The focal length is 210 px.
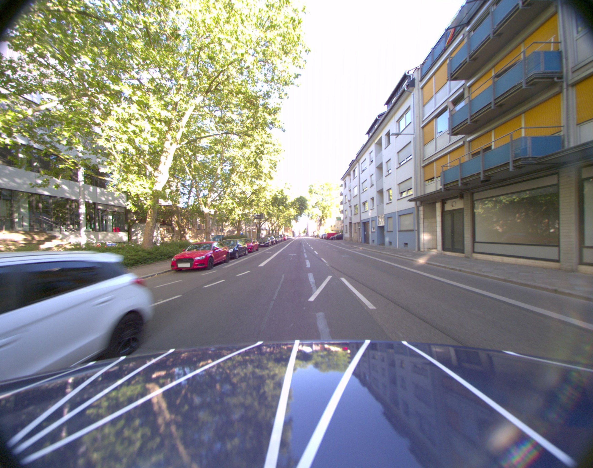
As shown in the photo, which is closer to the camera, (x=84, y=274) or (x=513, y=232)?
(x=84, y=274)

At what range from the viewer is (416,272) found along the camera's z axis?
363 inches

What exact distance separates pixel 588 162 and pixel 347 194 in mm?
33208

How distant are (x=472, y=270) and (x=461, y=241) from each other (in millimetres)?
3424

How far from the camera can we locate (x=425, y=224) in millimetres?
14613

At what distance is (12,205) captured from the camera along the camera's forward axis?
51.6 feet

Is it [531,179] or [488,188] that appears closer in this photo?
[531,179]

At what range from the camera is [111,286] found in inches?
108

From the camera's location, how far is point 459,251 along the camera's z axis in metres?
11.5

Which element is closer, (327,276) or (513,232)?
(327,276)

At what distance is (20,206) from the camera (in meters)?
16.8

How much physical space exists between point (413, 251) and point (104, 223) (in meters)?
32.7

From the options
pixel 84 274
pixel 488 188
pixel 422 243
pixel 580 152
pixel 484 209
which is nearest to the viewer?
pixel 84 274

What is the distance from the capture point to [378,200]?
23801mm

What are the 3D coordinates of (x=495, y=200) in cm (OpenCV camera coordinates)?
(889, -162, 936)

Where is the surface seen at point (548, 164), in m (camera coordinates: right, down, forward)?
(7.71, -2.20, 6.40)

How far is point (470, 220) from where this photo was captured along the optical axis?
1064 centimetres

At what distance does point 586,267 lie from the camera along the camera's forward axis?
6422 millimetres

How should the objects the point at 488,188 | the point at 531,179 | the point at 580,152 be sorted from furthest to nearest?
the point at 488,188 → the point at 531,179 → the point at 580,152

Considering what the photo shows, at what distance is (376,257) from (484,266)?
6.35m

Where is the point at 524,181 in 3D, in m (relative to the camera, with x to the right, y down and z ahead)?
(8.64, -2.10, 7.94)

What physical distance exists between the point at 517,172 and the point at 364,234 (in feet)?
75.3

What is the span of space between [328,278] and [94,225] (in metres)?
26.8
